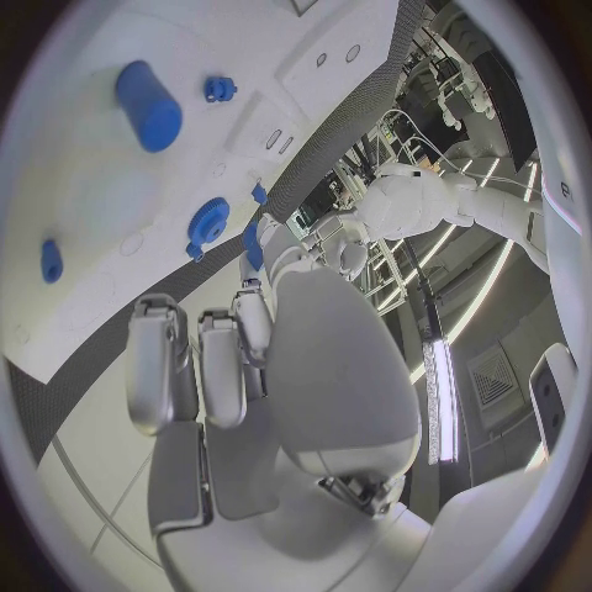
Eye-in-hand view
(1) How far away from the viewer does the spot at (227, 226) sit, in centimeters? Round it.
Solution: 26 centimeters.
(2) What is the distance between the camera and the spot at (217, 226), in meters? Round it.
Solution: 0.19 meters.
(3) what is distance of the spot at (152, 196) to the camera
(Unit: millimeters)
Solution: 97 millimeters.
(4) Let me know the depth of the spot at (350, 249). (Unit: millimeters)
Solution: 248 millimeters.
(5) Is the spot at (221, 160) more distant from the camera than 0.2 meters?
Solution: No.
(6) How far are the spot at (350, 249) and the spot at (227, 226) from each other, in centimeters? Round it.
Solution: 20 centimeters.
